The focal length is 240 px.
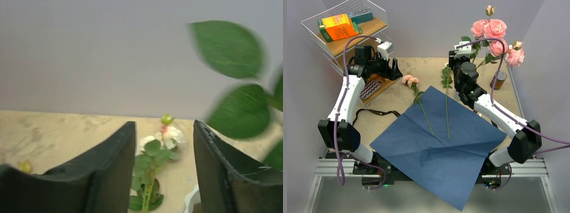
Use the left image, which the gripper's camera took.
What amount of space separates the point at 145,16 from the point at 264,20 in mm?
234

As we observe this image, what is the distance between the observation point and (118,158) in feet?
0.304

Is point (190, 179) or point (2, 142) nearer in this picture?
point (190, 179)

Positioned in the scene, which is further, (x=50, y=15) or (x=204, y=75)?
(x=204, y=75)

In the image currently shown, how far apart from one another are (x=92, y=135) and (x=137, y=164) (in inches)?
6.18

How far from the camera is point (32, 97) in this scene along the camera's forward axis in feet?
2.084

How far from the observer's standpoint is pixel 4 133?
2.006ft

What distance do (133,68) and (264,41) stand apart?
288 mm

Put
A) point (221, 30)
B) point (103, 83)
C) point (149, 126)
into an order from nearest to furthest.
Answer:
point (221, 30) → point (103, 83) → point (149, 126)

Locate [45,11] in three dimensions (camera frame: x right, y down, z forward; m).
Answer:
(-0.184, -0.182, 0.472)

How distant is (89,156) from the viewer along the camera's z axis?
0.092 meters

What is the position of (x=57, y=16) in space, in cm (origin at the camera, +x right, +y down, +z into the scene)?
(-16.2, -17.6, 47.6)

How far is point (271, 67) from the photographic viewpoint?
1.683 feet

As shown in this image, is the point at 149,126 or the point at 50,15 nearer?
the point at 50,15

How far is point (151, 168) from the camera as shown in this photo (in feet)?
1.672

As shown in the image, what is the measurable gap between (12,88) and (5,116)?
0.084 metres

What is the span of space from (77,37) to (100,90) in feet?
0.474

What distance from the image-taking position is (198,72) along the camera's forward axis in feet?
1.771

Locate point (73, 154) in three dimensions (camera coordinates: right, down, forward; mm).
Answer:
(-154, 110, 571)

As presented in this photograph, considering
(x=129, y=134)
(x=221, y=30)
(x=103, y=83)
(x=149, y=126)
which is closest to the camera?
(x=129, y=134)

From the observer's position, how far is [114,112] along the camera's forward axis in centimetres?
65.2

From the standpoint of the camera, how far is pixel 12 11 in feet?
1.571

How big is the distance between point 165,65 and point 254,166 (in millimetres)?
473
